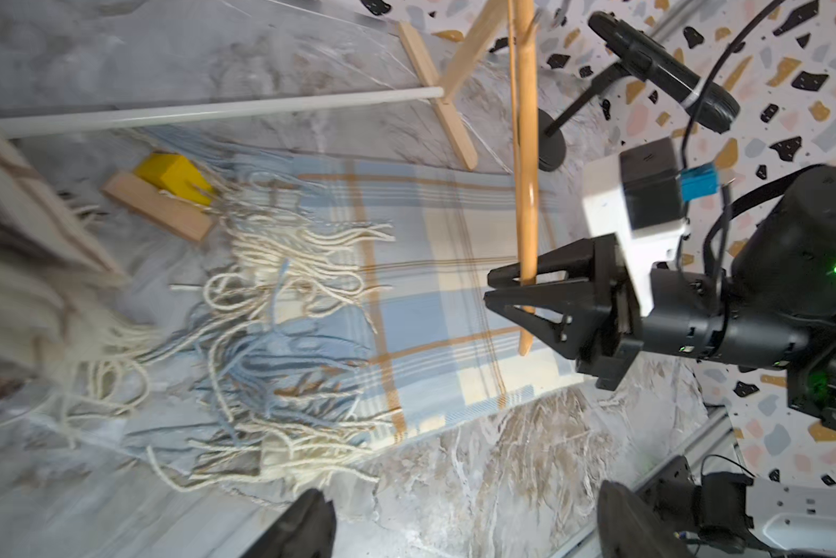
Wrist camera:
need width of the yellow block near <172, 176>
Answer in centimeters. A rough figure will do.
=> around 3 centimeters
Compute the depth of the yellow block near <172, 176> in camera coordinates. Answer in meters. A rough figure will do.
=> around 0.31 meters
